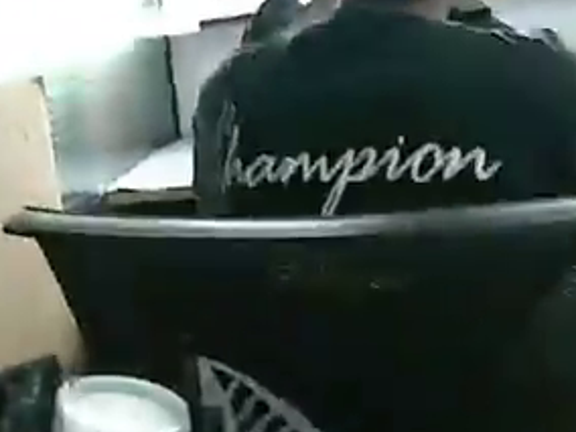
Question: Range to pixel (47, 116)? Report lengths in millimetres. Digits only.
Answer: 1459

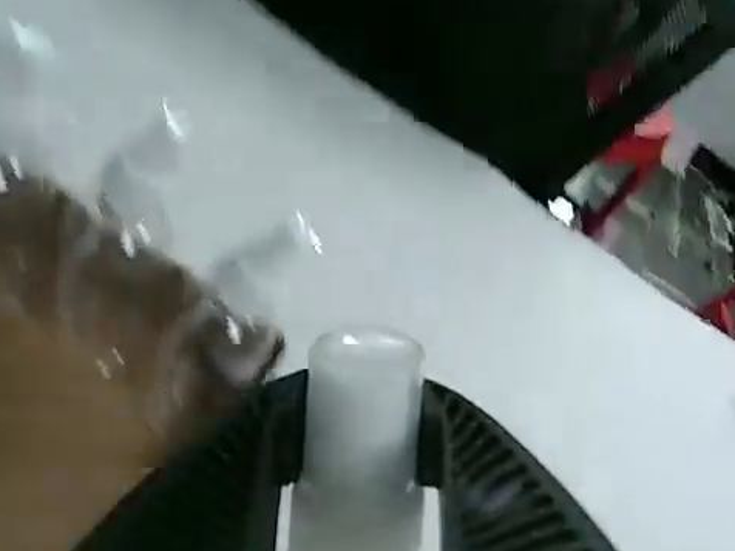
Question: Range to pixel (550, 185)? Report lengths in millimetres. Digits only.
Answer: 646

